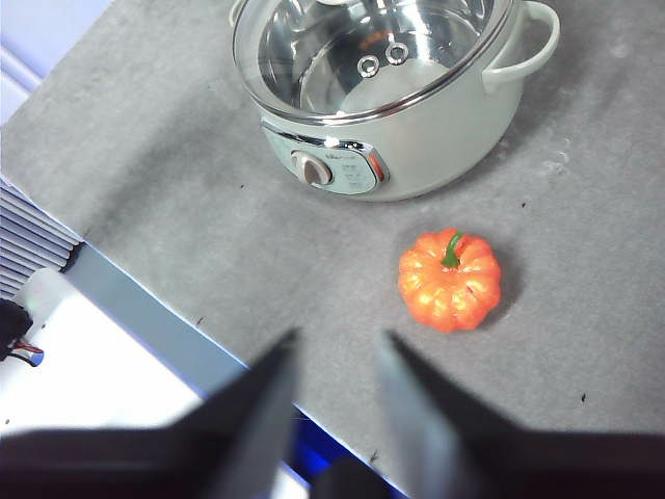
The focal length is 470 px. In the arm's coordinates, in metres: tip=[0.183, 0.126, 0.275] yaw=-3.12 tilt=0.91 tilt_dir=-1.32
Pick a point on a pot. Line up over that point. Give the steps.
Pot: pixel (436, 129)
Where the gripper would land: (433, 445)
Error right in the picture ≈ 0.033 m
Error up in the picture ≈ 0.211 m
Picture right, in the arm's axes = (cos(yaw), sin(yaw)) = (cos(-3.12), sin(-3.12)) = (-1.000, -0.022)
Picture up, in the arm's axes = (-sin(yaw), cos(yaw)) = (0.022, -1.000)
Move = error right × picture right + error up × picture up = 0.033 × (-1.000, -0.022) + 0.211 × (0.022, -1.000) = (-0.028, -0.212) m
Goal = tip + move = (0.183, 0.126) + (-0.028, -0.212) = (0.155, -0.086) m
Length of the move = √((-0.028)² + (-0.212)²) = 0.214 m
Already lined up (within 0.02 m)? 0.214 ≥ 0.02, so no
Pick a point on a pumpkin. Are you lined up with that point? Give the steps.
Pumpkin: pixel (449, 279)
Where the gripper would land: (433, 445)
Error right in the picture ≈ 0.027 m
Error up in the picture ≈ 0.109 m
Picture right, in the arm's axes = (cos(yaw), sin(yaw)) = (cos(-3.12), sin(-3.12)) = (-1.000, -0.022)
Picture up, in the arm's axes = (-sin(yaw), cos(yaw)) = (0.022, -1.000)
Move = error right × picture right + error up × picture up = 0.027 × (-1.000, -0.022) + 0.109 × (0.022, -1.000) = (-0.025, -0.110) m
Goal = tip + move = (0.183, 0.126) + (-0.025, -0.110) = (0.158, 0.016) m
Length of the move = √((-0.025)² + (-0.110)²) = 0.113 m
Lined up (within 0.02 m)? 0.113 ≥ 0.02, so no
